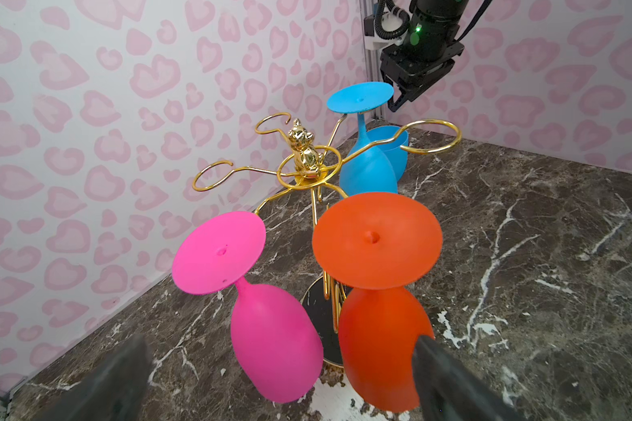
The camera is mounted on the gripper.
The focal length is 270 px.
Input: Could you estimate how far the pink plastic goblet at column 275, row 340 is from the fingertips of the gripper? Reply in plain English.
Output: The separation between the fingertips and the pink plastic goblet at column 275, row 340 measures 160 mm.
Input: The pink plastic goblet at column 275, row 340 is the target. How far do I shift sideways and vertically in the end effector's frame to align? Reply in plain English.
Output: Aligning the claw with the pink plastic goblet at column 275, row 340 in the end effector's frame takes 1 mm right and 126 mm down.
